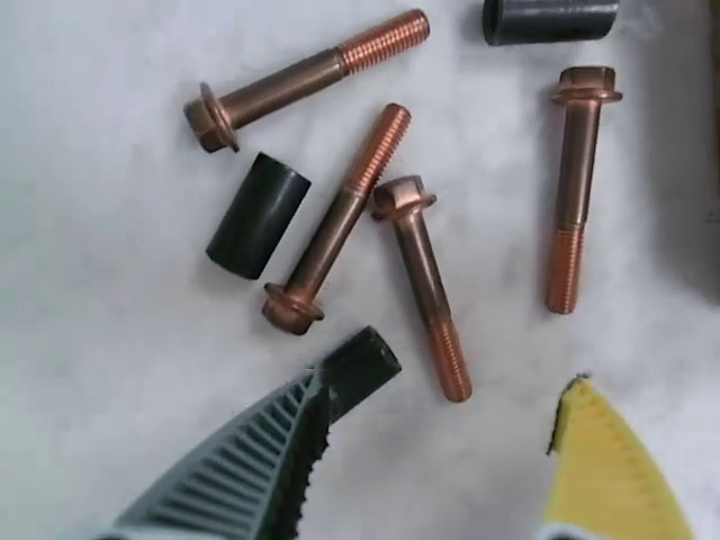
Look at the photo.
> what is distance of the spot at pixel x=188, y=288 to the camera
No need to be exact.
It's roughly 0.17 metres from the lens.
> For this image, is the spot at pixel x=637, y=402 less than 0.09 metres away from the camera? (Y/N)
N
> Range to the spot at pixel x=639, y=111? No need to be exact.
The spot at pixel x=639, y=111 sits about 0.16 metres away.
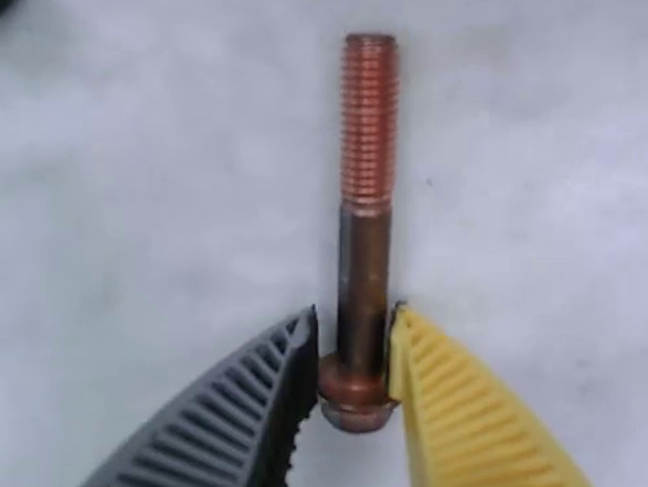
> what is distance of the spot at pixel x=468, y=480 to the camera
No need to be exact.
It's roughly 0.08 metres from the lens.
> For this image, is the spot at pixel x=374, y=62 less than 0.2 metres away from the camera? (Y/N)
Y
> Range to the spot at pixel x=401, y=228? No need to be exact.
The spot at pixel x=401, y=228 sits about 0.13 metres away.
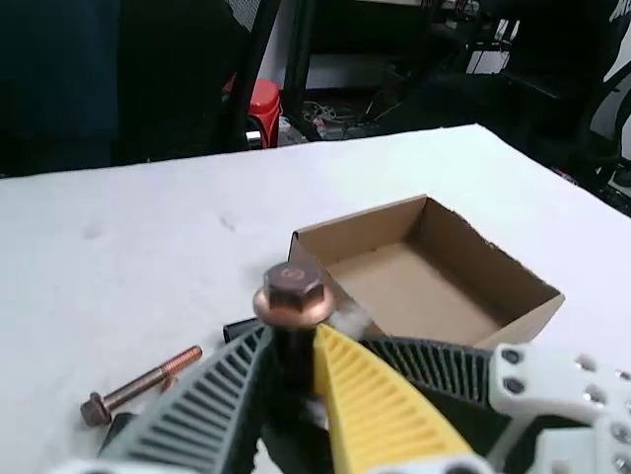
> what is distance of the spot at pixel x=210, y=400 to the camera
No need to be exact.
It's roughly 0.09 metres from the lens.
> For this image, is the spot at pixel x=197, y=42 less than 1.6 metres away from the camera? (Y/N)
Y
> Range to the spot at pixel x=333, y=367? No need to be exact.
The spot at pixel x=333, y=367 sits about 0.10 metres away.
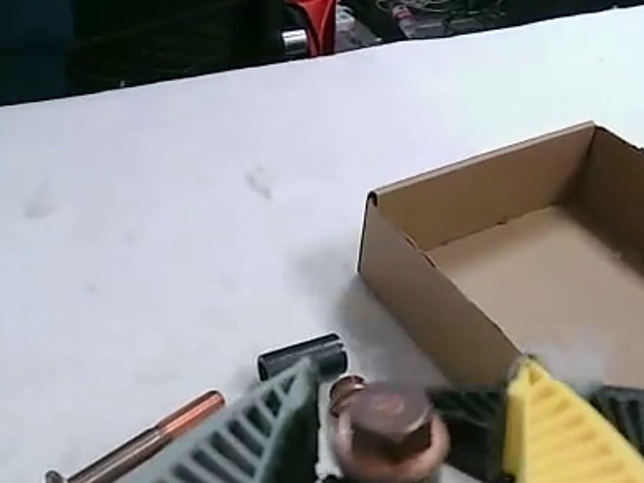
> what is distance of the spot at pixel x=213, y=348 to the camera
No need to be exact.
It's roughly 0.37 metres from the lens.
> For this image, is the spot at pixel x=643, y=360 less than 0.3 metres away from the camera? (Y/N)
N
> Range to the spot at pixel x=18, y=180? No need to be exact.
The spot at pixel x=18, y=180 sits about 0.46 metres away.
